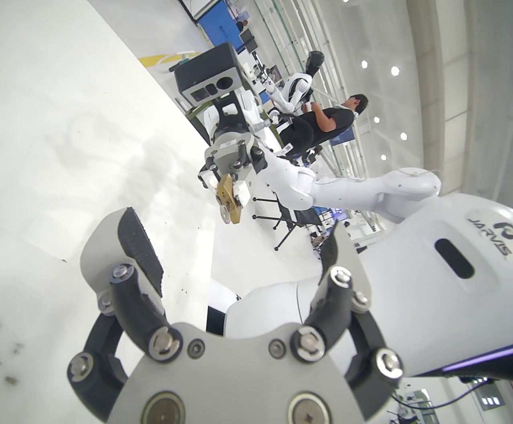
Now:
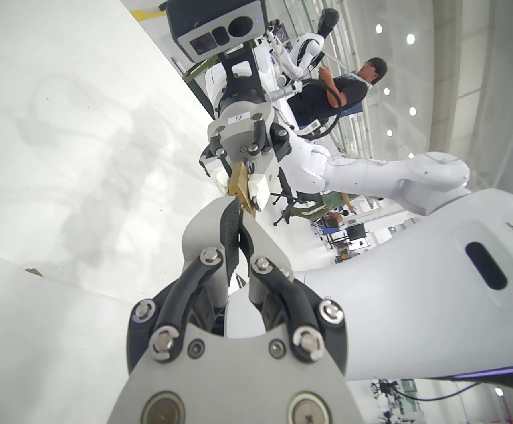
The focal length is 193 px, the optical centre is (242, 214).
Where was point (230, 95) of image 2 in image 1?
[222, 128]
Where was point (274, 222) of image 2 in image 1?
[275, 247]
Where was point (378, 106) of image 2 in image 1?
[369, 134]
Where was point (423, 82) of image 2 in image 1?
[410, 108]
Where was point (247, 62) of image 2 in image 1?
[233, 104]
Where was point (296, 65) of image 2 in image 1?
[288, 101]
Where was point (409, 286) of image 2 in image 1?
[389, 283]
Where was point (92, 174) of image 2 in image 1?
[111, 190]
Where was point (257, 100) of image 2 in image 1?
[242, 131]
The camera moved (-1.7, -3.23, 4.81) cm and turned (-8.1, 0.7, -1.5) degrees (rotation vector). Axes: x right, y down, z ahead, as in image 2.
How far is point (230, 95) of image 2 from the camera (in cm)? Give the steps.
In image 1: (222, 128)
Lens distortion: small
Corrected for the turn = (222, 128) rotated by (8.1, -0.7, 1.5) degrees = (221, 92)
Parallax in x = 221 - 230 = -9 px, too small to triangulate
Depth: about 21.6 cm
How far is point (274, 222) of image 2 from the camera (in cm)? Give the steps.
In image 1: (275, 247)
Lens distortion: small
Corrected for the turn = (275, 247) rotated by (8.1, -0.7, 1.5) degrees = (272, 220)
Parallax in x = 272 - 274 = -2 px, too small to triangulate
Depth: about 294.7 cm
